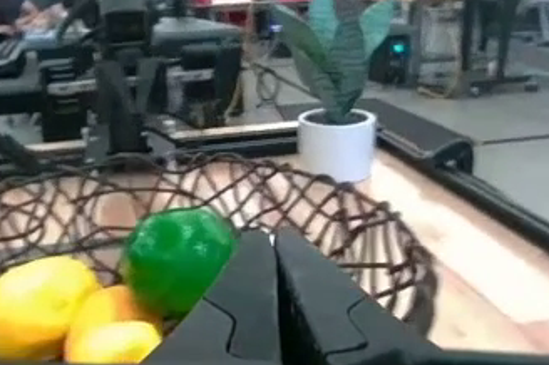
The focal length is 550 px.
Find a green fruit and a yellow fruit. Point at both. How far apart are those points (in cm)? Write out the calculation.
Green fruit: pixel (181, 241), depth ≈ 30.1 cm
Yellow fruit: pixel (29, 302), depth ≈ 33.7 cm
Gap in the image plane ≈ 10.5 cm
Depth gap = 33.7 - 30.1 = 3.6 cm
Total distance = √(gap in the image plane² + depth gap²) = √(10.5² + 3.6²) = 11.1 cm
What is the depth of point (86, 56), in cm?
59.2
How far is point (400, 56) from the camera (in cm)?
472.8
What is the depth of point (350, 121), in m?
0.726
